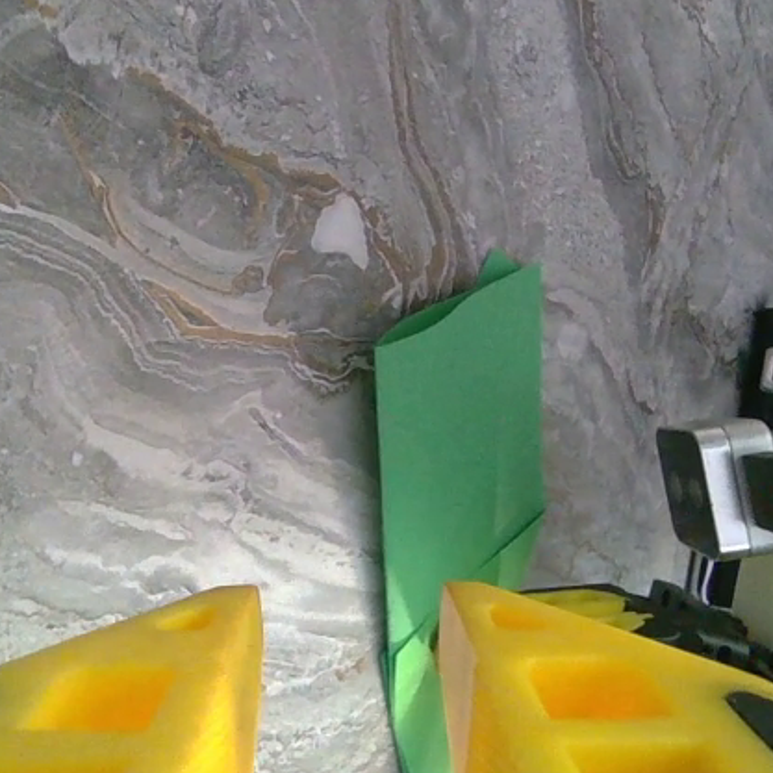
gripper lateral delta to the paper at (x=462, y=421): right by 3.8 centimeters
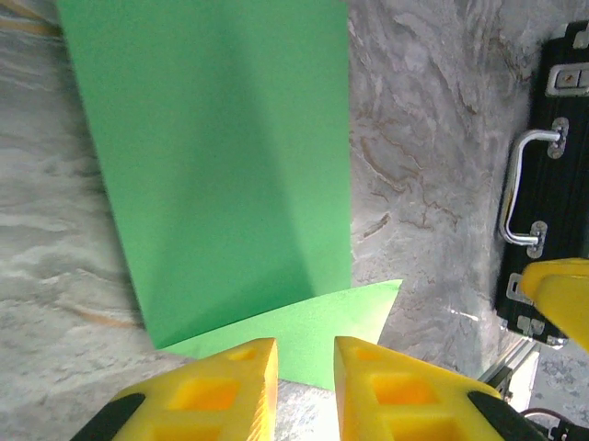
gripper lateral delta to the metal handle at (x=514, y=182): right by 19.0 centimeters
